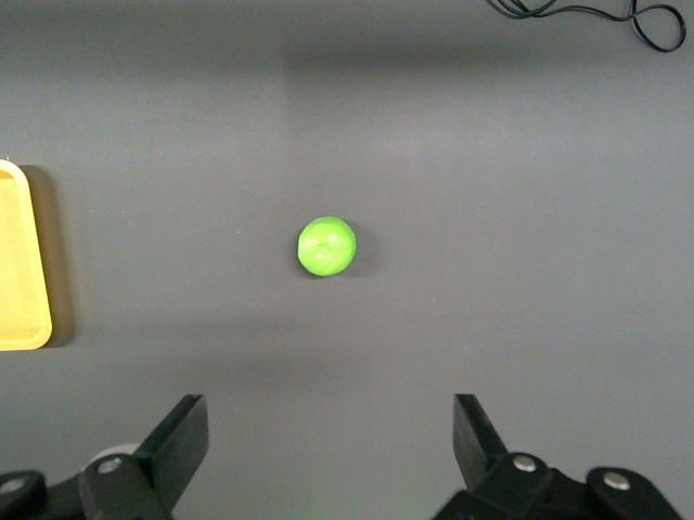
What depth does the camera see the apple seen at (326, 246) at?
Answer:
522mm
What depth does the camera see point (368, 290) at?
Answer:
602mm
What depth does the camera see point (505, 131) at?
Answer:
563mm
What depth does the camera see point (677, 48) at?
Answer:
544mm
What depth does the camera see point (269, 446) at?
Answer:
643mm
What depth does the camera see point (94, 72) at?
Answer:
561mm
